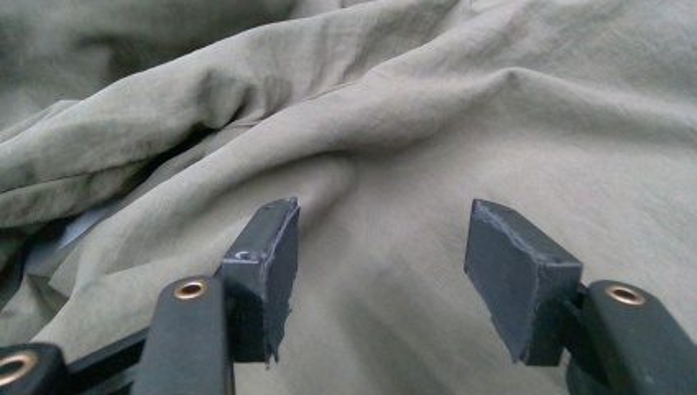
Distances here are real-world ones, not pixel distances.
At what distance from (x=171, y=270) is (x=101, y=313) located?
0.078 ft

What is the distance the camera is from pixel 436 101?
15.7 centimetres

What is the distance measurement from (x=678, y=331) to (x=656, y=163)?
0.415ft

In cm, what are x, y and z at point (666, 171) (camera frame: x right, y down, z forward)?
(13.1, -1.0, 14.6)

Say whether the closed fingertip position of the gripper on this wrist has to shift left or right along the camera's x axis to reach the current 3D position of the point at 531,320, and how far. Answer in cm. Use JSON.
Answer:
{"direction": "right", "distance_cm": 2.7}

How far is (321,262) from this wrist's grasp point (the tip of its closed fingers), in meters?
0.04

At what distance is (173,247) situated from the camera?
13.7 centimetres

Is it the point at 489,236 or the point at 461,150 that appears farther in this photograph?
the point at 461,150

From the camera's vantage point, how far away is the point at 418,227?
0.14 metres

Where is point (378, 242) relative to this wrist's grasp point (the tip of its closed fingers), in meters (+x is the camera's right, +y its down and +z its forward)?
(0.003, 0.011, 0.029)

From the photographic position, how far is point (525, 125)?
16.3 cm

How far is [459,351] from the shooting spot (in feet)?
0.39

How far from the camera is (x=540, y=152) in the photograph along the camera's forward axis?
157 millimetres

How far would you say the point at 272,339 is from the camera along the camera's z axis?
7.3 centimetres

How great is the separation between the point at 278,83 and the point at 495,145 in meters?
0.11

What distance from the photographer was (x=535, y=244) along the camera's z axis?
74mm

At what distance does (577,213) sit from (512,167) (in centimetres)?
3.1

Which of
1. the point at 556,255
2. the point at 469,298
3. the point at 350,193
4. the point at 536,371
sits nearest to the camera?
the point at 556,255

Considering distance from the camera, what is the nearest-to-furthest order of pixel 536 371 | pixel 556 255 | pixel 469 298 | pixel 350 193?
1. pixel 556 255
2. pixel 536 371
3. pixel 469 298
4. pixel 350 193

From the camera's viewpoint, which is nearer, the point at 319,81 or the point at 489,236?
the point at 489,236

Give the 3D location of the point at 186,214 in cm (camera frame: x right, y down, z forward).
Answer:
(-6.2, 0.7, 13.6)

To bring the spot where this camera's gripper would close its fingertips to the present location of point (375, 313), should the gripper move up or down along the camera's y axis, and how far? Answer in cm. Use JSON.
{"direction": "down", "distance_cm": 3.5}

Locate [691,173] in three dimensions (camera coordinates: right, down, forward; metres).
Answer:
(0.140, -0.010, 0.145)

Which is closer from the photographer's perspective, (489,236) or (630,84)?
(489,236)

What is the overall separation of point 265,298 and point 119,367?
2.6 cm

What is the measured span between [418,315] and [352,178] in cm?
6.2

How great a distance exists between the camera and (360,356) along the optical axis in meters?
0.12
